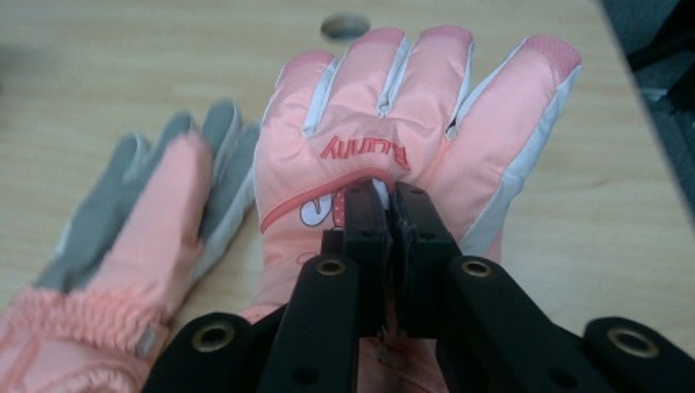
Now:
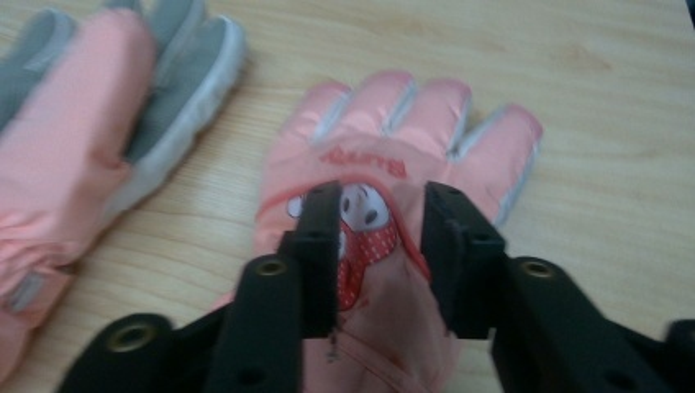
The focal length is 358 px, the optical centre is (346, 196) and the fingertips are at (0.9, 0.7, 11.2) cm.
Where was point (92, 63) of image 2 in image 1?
[176, 174]
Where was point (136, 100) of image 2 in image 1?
[205, 194]
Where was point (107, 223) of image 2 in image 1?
[190, 287]
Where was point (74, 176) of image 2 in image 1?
[174, 254]
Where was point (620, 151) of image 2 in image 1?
[580, 182]
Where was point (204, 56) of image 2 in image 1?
[245, 153]
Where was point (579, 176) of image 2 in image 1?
[549, 206]
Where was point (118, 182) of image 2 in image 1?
[197, 255]
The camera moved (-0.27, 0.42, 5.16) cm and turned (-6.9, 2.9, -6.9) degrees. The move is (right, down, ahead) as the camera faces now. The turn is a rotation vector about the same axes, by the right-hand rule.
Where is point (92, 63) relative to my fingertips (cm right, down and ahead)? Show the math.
Match in image 1: (176, 174)
Lens distortion: small
Corrected for the turn = (176, 174) rotated by (6.9, -2.9, 6.9) degrees = (157, 107)
Shift in x = 157 - 92 = 65 px
Pixels from centre = 157 - 346 = -189 px
Depth = (focal length × move right - pixels from centre × move ahead) / shift = (358 × (-0.27) - (-189) × 5.16) / 65 = (-96.66 - (-975.24)) / 65 = 878.58 / 65 = 13.5 cm
Right of the camera = (x - centre x) × depth / focal length = (92 - 346) × 13.5 / 358 = -9.6 cm
Down from the camera = (y - centre y) × depth / focal length = (63 - 196) × 13.5 / 358 = -5.0 cm
Offset = (right, down, depth) - fingertips = (-9.6, -5.0, 13.5) - (0.9, 0.7, 11.2) = (-10.5, -5.7, 2.3) cm
Between the fingers? no
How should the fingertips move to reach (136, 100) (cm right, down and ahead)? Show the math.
Match in image 1: (205, 194)
Lens distortion: small
Corrected for the turn = (205, 194) rotated by (6.9, -2.9, 6.9) degrees = (186, 132)
Shift in x = 186 - 136 = 50 px
Pixels from centre = 186 - 346 = -160 px
Depth = (focal length × move right - pixels from centre × move ahead) / shift = (358 × (-0.27) - (-160) × 5.16) / 50 = (-96.66 - (-825.6)) / 50 = 728.94 / 50 = 14.6 cm
Right of the camera = (x - centre x) × depth / focal length = (136 - 346) × 14.6 / 358 = -8.6 cm
Down from the camera = (y - centre y) × depth / focal length = (100 - 196) × 14.6 / 358 = -3.9 cm
Offset = (right, down, depth) - fingertips = (-8.6, -3.9, 14.6) - (0.9, 0.7, 11.2) = (-9.5, -4.6, 3.4) cm
Between the fingers? no
